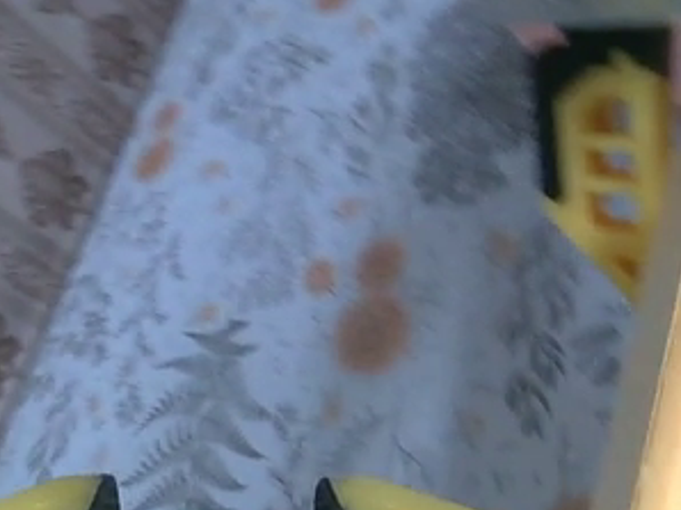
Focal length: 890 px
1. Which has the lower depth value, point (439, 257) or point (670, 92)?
point (670, 92)
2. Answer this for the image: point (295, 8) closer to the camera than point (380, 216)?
No
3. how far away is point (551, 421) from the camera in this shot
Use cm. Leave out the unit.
39.8
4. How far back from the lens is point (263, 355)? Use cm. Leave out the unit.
50.3
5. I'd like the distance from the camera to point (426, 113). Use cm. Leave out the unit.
52.9
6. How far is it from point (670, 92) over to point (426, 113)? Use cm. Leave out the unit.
32.7
